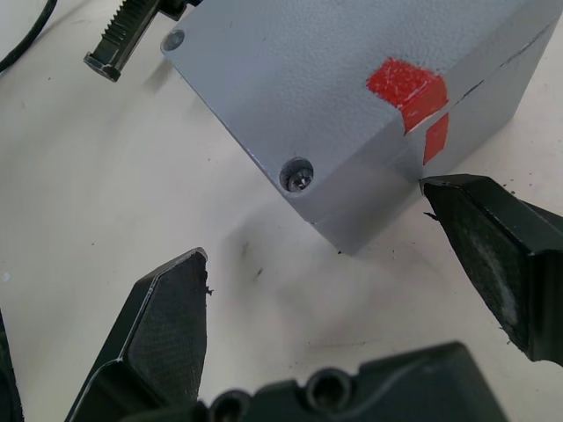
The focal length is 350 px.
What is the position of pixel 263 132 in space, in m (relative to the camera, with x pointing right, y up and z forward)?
(-0.004, 0.017, 0.079)

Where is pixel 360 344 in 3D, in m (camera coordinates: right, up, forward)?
(0.025, -0.043, 0.110)

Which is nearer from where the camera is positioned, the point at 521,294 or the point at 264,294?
the point at 521,294

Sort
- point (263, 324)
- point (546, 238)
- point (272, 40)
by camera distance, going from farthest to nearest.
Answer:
point (263, 324)
point (272, 40)
point (546, 238)

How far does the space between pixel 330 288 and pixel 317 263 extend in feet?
0.03

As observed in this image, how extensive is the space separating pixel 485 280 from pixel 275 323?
2.68 inches

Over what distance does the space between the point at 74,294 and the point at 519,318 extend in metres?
0.17

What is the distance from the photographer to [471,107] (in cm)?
8.7

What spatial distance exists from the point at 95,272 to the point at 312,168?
0.421 feet

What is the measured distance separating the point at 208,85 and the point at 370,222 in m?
0.06

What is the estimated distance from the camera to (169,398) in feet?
0.23

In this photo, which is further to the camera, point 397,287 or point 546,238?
point 397,287

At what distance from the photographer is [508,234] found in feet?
0.21

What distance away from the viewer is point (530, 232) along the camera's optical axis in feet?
0.21

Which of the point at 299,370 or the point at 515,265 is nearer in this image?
the point at 515,265

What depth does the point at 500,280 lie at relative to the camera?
0.07m

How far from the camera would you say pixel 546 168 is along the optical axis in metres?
0.11

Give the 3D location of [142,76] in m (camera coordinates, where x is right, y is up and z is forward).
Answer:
(-0.078, 0.073, 0.192)

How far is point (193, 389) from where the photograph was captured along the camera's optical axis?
0.264 feet

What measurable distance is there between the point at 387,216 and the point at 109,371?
8.2cm

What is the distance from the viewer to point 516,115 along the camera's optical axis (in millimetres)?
119

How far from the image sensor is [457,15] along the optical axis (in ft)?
0.23

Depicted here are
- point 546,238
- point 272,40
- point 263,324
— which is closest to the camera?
point 546,238
